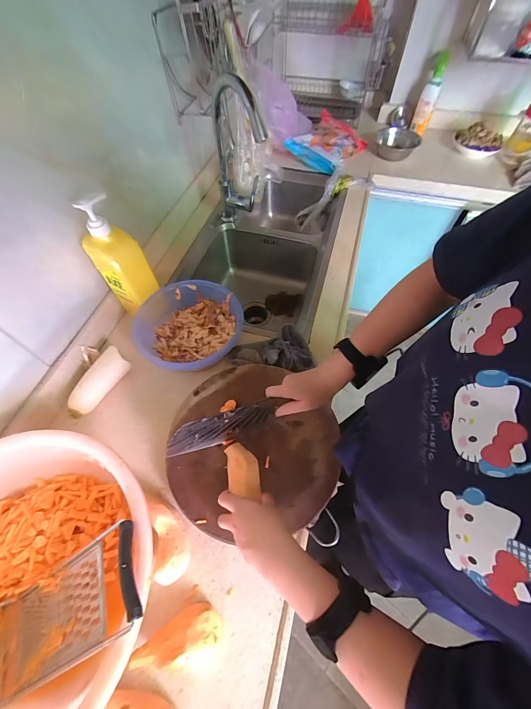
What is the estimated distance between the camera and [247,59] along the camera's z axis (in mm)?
756

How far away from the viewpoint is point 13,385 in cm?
51.1

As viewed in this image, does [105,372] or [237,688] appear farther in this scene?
[105,372]

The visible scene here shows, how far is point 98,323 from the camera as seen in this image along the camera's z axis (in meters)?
0.644

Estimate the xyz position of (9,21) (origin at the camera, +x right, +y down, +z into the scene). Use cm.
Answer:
(-45.1, -58.6, 50.6)

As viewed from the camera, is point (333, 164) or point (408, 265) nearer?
point (333, 164)

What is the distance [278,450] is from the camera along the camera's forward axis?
499mm

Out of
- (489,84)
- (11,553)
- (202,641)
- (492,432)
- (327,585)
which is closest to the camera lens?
(492,432)

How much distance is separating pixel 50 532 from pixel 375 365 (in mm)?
569

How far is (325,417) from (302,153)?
3.270 feet

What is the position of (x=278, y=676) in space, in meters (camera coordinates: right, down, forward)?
(0.018, 0.431, 0.386)

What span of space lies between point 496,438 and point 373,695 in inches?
9.63

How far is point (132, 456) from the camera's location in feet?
1.767

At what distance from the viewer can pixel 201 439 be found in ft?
1.540

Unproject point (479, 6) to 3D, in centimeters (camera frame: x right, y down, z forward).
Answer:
(73.1, -118.7, 98.2)

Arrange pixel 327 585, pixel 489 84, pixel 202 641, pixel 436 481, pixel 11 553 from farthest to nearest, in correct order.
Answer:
1. pixel 489 84
2. pixel 11 553
3. pixel 202 641
4. pixel 327 585
5. pixel 436 481

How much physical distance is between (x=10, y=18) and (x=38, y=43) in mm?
47

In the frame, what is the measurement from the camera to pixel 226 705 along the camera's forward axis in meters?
0.374

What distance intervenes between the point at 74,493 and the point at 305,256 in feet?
2.757

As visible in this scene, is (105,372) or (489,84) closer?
(105,372)

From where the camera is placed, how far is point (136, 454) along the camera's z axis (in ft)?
1.771

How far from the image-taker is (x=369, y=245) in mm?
1232

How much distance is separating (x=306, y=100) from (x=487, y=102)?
0.763 metres
